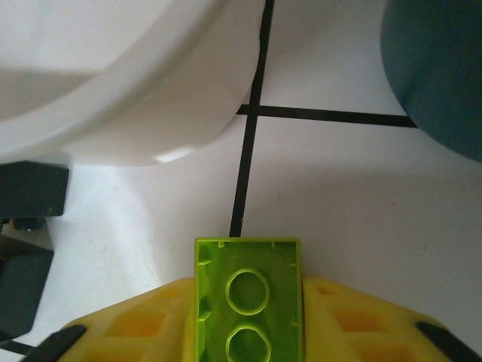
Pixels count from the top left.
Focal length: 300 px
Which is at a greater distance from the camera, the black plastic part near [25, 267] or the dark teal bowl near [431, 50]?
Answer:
The black plastic part.
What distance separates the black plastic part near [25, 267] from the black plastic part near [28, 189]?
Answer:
That's roughly 0.028 m.
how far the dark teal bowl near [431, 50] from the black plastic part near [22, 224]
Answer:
The distance is about 0.132 m.
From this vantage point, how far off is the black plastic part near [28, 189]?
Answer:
Estimated at 0.100 m.
